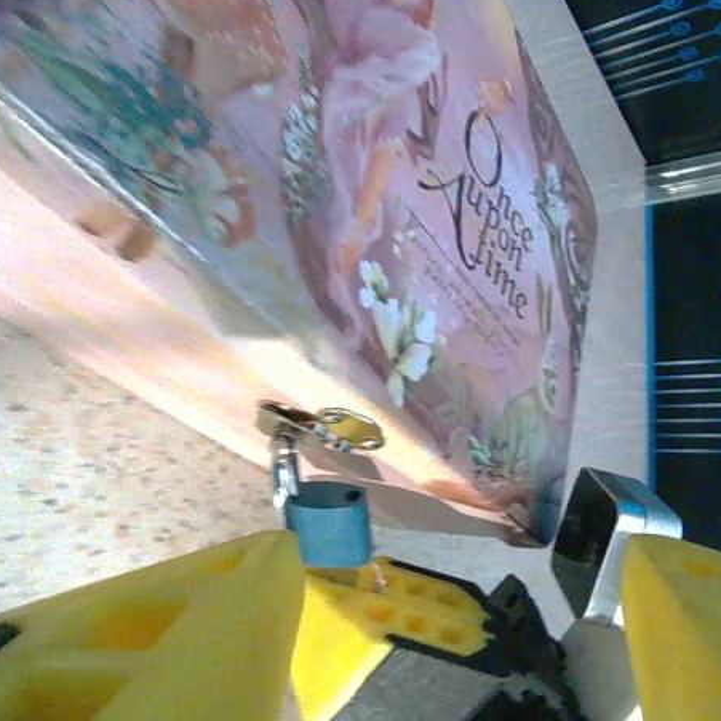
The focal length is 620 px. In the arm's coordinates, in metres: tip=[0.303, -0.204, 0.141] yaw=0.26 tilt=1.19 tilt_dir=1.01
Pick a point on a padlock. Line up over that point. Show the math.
Padlock: pixel (328, 523)
Spot straight below the gripper: (11, 522)
Offset right in the image ≈ 0.056 m
Offset up in the image ≈ -0.001 m
Image right, in the arm's axes = (cos(yaw), sin(yaw)) = (cos(0.26), sin(0.26)) = (0.966, 0.257)
Image up, in the arm's axes = (-sin(yaw), cos(yaw)) = (-0.257, 0.966)
Move = offset right × image right + offset up × image up = 0.056 × (0.966, 0.257) + (-0.001) × (-0.257, 0.966) = (0.054, 0.013) m
Goal = tip + move = (0.303, -0.204) + (0.054, 0.013) = (0.357, -0.191) m
Distance to move = √(0.054² + 0.013²) = 0.056 m
Already lined up (within 0.02 m)? 0.056 ≥ 0.02, so no
